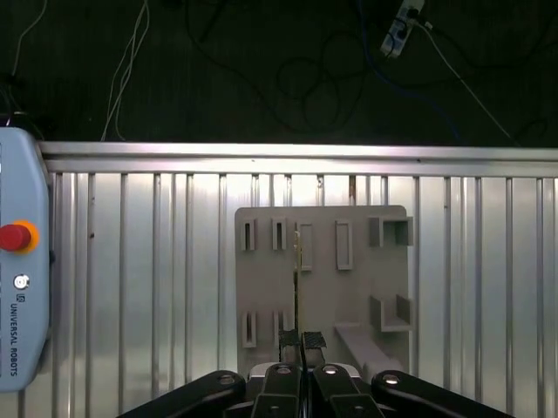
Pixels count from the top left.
If I'm looking through this camera, how far away is pixel (93, 16)?
126.0 cm
If I'm looking through this camera, how far away is pixel (245, 225)?
39.7 cm
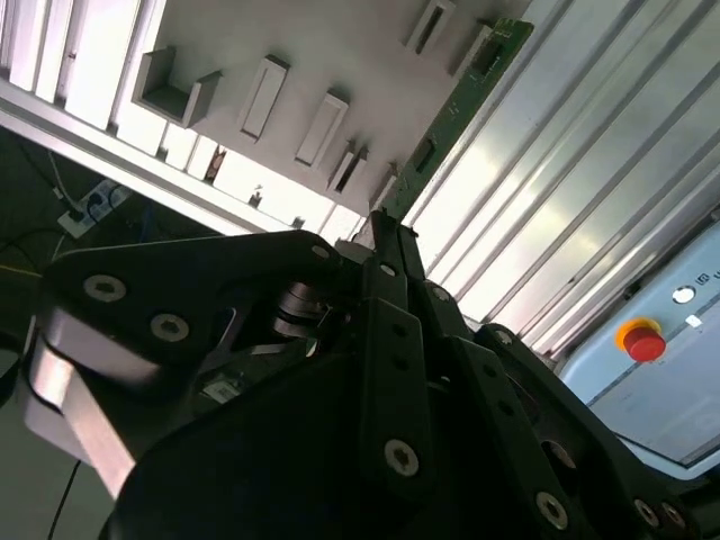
If I'm looking through this camera, how far away is pixel (500, 385)?
9.2 cm
If I'm looking through this camera, how far away is pixel (133, 209)?
127.1 cm
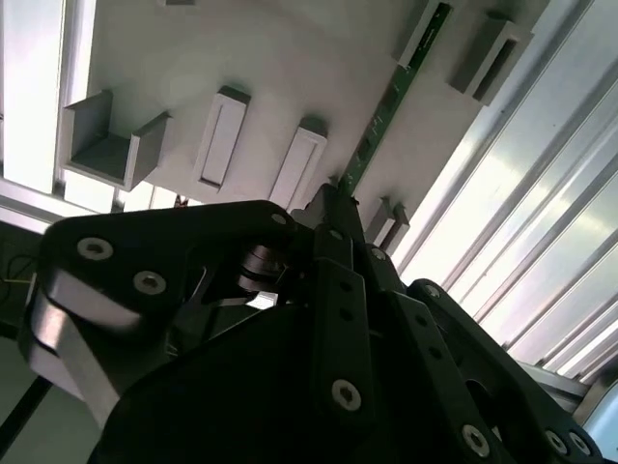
If I'm looking through this camera, how far away is pixel (70, 68)?
21.5 cm
If I'm looking through this camera, how far away is pixel (197, 186)?
24.0 cm
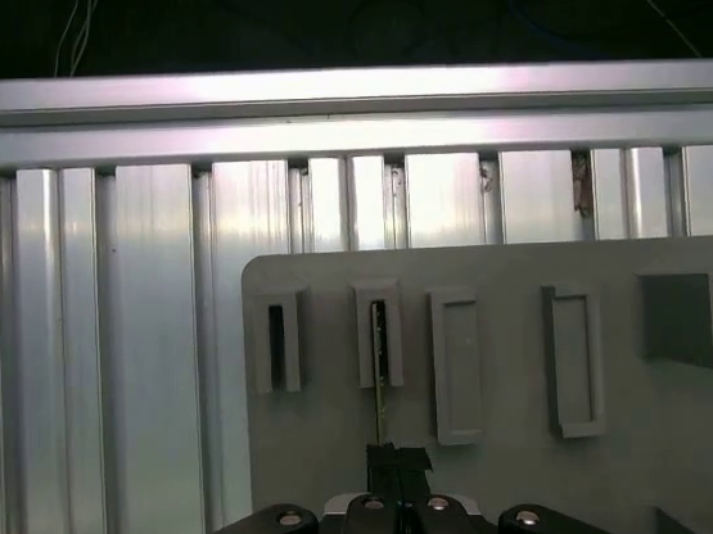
If I'm looking through this camera, how far away is pixel (397, 275)?
20.2 cm
If I'm looking through this camera, how far away is pixel (569, 476)?
20.1 cm
